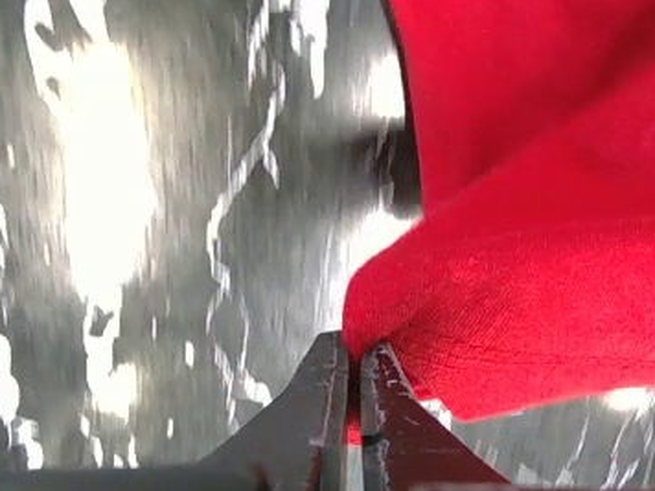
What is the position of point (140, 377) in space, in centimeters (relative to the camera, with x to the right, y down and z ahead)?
(-6.5, 4.6, 25.2)

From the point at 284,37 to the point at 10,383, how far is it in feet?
0.49

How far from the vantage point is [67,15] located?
0.22 metres

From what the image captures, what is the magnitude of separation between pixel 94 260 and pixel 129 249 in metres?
0.01

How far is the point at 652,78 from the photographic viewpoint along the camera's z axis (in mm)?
210

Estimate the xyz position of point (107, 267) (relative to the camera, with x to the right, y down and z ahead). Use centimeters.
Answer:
(-7.2, 0.7, 24.1)

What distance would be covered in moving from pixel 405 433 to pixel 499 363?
0.231ft

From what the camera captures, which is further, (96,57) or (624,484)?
(624,484)

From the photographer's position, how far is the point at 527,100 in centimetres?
21.9

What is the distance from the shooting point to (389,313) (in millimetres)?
141

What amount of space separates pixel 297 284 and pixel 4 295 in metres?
0.10

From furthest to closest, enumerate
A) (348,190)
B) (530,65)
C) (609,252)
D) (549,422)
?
(549,422)
(348,190)
(530,65)
(609,252)

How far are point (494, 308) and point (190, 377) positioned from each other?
134mm

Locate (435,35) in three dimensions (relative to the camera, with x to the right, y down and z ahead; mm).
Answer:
(33, -64, 219)

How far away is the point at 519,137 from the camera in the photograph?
219 millimetres

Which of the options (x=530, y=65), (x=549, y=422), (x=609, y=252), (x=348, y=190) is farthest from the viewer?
(x=549, y=422)

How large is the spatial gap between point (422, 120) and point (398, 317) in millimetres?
97

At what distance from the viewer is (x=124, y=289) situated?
0.798 ft

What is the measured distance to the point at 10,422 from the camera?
0.834 feet

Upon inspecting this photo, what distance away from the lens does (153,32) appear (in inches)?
8.74

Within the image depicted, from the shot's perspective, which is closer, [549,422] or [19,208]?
[19,208]

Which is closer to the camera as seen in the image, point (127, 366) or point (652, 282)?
point (652, 282)

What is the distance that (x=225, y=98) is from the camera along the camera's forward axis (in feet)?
0.75
